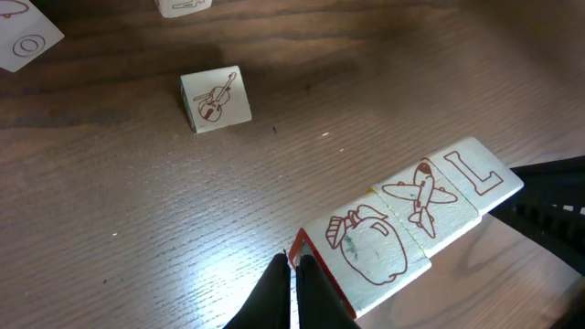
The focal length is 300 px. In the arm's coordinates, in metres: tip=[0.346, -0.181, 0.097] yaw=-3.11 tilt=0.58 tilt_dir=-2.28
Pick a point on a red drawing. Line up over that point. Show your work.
Red drawing: pixel (364, 236)
Spot straight below the gripper: (227, 210)
Gap right in the picture: about 0.019 m
Gap up in the picture: about 0.012 m (as if seen from straight overhead; perspective puts the point's pixel below the landing spot)
Picture right, in the arm's axes = (cos(yaw), sin(yaw)) = (cos(-3.11), sin(-3.11)) = (-1.000, -0.032)
Picture up, in the arm's axes = (-sin(yaw), cos(yaw)) = (0.032, -1.000)
Move = gap right * picture right + gap up * picture up = 0.019 * (-1.000, -0.032) + 0.012 * (0.032, -1.000) = (-0.019, -0.013) m
New position = tip + move = (0.346, -0.181) + (-0.019, -0.013) = (0.327, -0.194) m
Length of the move = sqrt((-0.019)^2 + (-0.013)^2) = 0.023 m
Lined up before moving (within 0.02 m)? 0.023 >= 0.02, so no
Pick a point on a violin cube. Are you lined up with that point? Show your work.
Violin cube: pixel (212, 88)
Spot straight below the gripper: (227, 210)
Gap right in the picture: about -0.014 m
Gap up in the picture: about 0.070 m
Picture right, in the arm's axes = (cos(yaw), sin(yaw)) = (cos(-3.11), sin(-3.11)) = (-1.000, -0.032)
Picture up, in the arm's axes = (-sin(yaw), cos(yaw)) = (0.032, -1.000)
Move = gap right * picture right + gap up * picture up = -0.014 * (-1.000, -0.032) + 0.070 * (0.032, -1.000) = (0.016, -0.070) m
New position = tip + move = (0.346, -0.181) + (0.016, -0.070) = (0.362, -0.251) m
Length of the move = sqrt(0.016^2 + (-0.070)^2) = 0.072 m
Lined up (within 0.02 m)? 0.072 >= 0.02, so no
